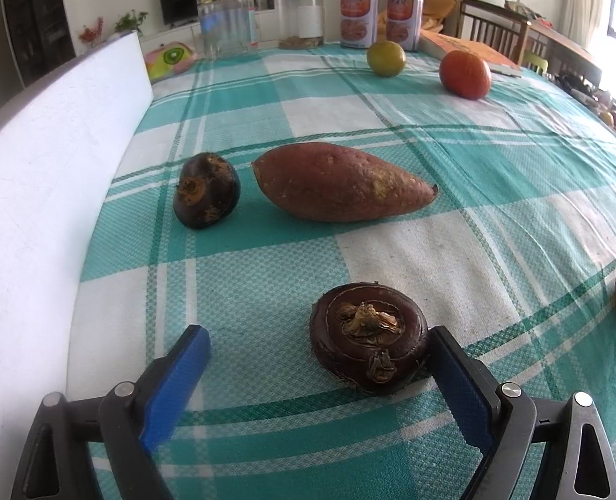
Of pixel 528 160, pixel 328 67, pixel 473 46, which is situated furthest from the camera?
pixel 473 46

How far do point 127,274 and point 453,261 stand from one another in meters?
0.173

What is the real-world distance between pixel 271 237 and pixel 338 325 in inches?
2.62

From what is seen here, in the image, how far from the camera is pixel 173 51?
331 mm

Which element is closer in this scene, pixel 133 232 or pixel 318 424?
pixel 318 424

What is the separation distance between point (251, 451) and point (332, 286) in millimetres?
79

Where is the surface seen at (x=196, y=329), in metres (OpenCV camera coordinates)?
(-0.045, 0.031, 0.106)

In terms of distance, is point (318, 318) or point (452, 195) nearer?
point (318, 318)

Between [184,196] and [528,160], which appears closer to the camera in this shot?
[184,196]

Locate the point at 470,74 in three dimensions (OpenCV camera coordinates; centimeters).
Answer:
(18.6, -20.2, 24.7)

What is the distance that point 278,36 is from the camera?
1.313 feet

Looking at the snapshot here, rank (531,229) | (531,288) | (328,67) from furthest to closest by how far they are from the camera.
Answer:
(328,67)
(531,229)
(531,288)

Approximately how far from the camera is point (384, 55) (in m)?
0.279

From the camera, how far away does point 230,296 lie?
0.418 feet

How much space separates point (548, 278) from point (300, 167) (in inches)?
6.06

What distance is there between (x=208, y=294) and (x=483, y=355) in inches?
5.06

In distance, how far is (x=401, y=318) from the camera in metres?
0.098

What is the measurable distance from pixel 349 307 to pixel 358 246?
47mm

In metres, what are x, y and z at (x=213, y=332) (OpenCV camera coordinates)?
(-0.041, 0.036, 0.117)

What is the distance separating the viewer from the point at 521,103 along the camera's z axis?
28.7 centimetres

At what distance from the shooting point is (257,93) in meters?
0.268

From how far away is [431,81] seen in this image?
1.001ft

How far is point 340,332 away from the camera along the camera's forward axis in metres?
0.097
